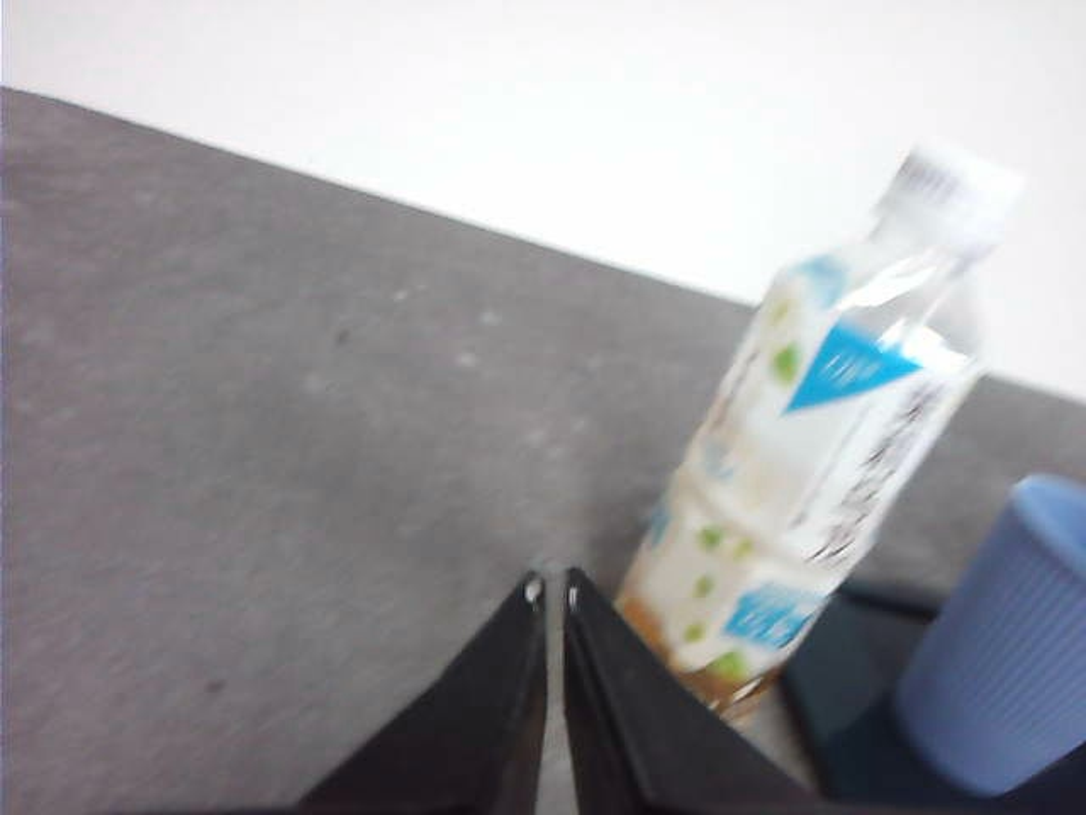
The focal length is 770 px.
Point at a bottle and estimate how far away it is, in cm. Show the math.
Location: (857, 357)
Edges: (735, 358), (912, 471)
Apparent size = sqrt((912 - 735)^2 + (471 - 358)^2) = 210 px
Real size: about 5.9 cm
Depth = focal length * real size / apparent size = 770 * 5.9 / 210 = 21.6 cm
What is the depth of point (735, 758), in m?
0.07
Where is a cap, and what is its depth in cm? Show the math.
Location: (956, 196)
Edges: (897, 172), (1004, 220)
Apparent size = sqrt((1004 - 897)^2 + (220 - 172)^2) = 117 px
Real size: about 2.9 cm
Depth = focal length * real size / apparent size = 770 * 2.9 / 117 = 19.1 cm
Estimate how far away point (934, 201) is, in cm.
19.8
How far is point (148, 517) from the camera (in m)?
0.30
